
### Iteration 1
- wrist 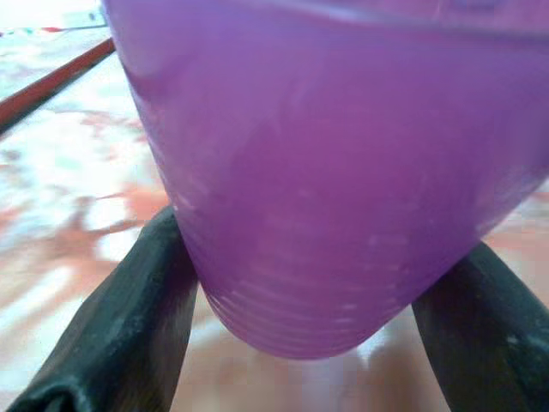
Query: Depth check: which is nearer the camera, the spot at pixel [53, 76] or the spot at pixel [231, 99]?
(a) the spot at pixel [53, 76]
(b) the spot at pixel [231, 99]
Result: (b)
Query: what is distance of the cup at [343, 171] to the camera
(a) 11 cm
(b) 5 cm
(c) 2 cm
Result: (b)
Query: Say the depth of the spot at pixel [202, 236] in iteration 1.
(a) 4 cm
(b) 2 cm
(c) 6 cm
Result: (c)
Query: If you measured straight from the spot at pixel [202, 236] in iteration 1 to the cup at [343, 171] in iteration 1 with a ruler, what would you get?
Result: 3 cm.

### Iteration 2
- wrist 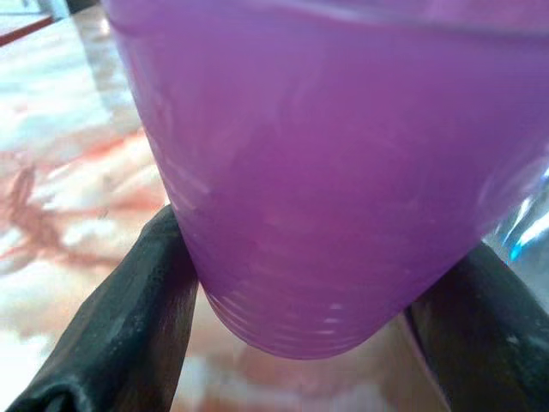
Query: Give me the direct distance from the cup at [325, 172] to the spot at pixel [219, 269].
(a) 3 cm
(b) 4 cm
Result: (a)
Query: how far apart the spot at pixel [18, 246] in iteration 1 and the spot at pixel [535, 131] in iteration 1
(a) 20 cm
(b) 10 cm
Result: (a)
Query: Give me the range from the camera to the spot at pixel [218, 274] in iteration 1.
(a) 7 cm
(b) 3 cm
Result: (a)

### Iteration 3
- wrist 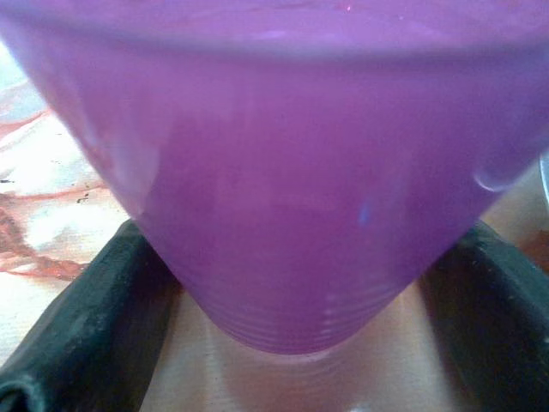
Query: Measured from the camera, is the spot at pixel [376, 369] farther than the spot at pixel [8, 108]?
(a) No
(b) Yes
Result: (a)
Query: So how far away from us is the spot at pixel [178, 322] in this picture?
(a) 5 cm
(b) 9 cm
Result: (b)
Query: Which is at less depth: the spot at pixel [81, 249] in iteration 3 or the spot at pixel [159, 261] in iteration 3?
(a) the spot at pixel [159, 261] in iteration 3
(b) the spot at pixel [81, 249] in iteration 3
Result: (a)
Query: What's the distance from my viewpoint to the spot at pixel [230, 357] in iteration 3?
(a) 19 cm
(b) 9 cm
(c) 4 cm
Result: (b)
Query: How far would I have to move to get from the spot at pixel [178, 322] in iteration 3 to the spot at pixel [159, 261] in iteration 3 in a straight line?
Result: 2 cm.
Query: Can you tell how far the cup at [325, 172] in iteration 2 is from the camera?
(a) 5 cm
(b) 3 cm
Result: (a)
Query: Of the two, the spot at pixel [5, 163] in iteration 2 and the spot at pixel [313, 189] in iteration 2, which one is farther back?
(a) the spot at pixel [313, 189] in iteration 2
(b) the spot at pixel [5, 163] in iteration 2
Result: (b)
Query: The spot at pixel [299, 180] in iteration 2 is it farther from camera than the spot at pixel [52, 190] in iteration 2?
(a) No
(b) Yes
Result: (a)
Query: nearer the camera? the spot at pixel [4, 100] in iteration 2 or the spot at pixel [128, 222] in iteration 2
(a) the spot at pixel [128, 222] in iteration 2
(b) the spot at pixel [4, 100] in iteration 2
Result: (a)
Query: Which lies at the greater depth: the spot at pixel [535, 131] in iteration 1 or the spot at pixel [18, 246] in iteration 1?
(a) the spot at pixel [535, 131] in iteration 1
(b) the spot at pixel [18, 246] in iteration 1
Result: (b)
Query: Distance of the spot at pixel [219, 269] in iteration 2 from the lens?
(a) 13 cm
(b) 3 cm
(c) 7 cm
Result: (c)
